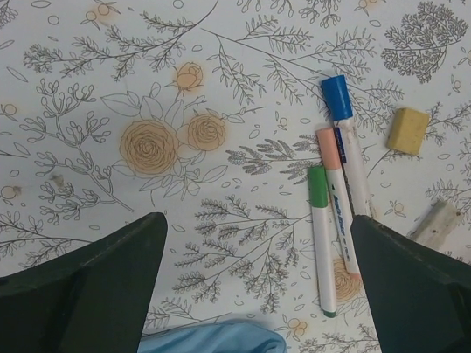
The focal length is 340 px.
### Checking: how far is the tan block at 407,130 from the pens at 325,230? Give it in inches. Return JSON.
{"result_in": 3.8}

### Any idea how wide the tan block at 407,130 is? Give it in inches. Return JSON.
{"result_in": 1.0}

